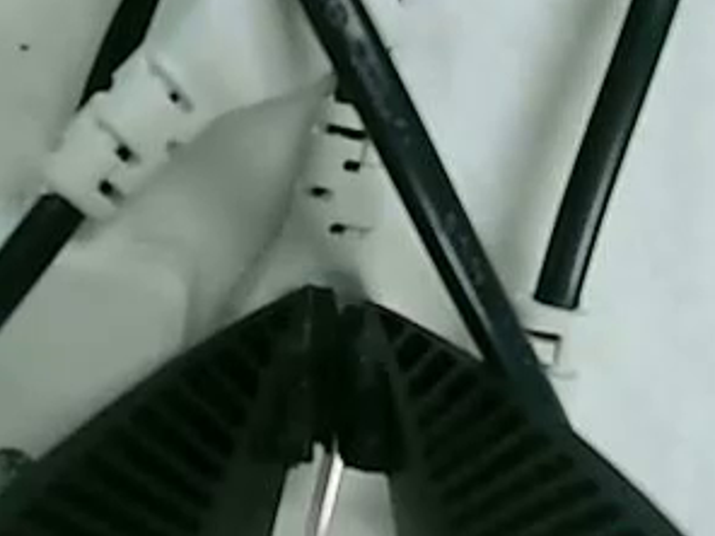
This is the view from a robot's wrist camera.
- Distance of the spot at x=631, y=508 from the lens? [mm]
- approx. 95 millimetres
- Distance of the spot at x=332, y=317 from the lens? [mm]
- approx. 127 millimetres
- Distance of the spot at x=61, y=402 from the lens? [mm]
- approx. 122 millimetres
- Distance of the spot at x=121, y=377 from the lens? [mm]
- approx. 122 millimetres
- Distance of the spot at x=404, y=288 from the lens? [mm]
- approx. 130 millimetres
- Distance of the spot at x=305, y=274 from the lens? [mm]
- approx. 130 millimetres
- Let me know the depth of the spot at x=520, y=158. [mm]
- approx. 127 millimetres
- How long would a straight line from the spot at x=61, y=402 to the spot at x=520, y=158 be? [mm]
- approx. 58 millimetres
